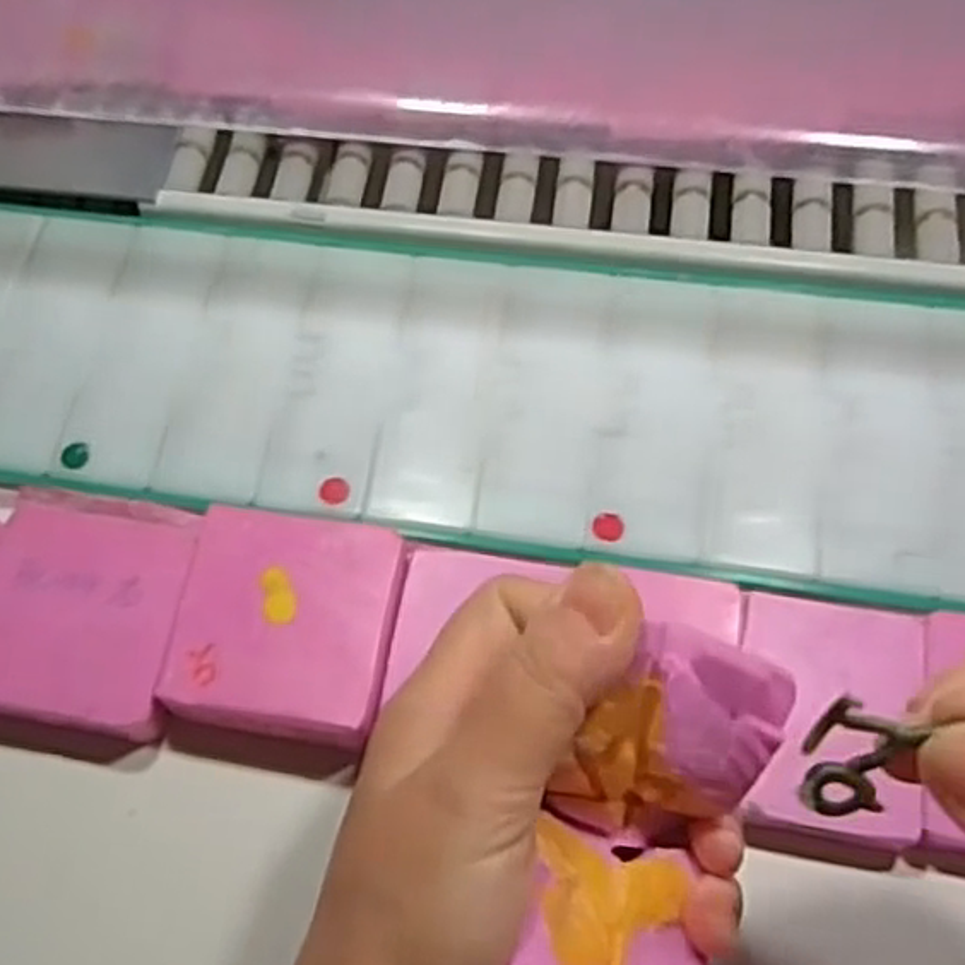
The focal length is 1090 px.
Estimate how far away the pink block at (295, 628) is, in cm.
34.9
